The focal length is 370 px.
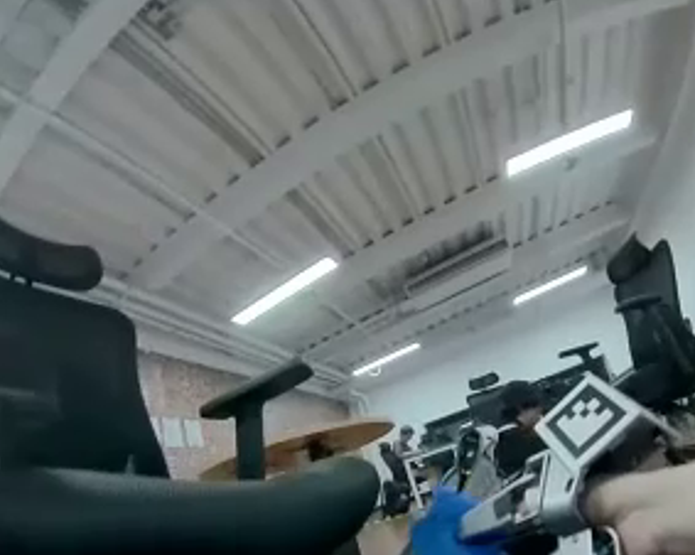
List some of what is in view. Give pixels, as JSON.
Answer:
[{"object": "chair seat", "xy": [143, 516]}]

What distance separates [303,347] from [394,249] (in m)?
2.143

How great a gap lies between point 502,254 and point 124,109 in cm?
431.5

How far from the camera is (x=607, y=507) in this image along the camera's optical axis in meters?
0.196

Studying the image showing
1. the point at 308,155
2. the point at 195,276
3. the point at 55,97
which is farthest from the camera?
the point at 195,276

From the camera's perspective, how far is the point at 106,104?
2.174m

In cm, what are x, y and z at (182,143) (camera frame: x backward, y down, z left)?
(-266.7, -104.2, 117.6)

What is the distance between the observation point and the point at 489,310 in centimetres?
607.5

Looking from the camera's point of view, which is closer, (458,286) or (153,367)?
(153,367)

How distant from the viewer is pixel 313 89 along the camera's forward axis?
2776mm

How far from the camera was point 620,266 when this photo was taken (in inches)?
74.61

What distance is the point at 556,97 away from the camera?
134.98 inches

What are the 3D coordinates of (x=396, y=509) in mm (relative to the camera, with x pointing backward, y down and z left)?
(-4558, 3246, -776)

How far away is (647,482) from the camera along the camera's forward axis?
7.59 inches

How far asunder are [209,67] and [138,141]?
0.714 meters

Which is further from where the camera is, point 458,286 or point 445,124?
point 458,286

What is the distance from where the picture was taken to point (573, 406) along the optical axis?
26.0 centimetres

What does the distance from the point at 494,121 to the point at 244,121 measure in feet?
7.431
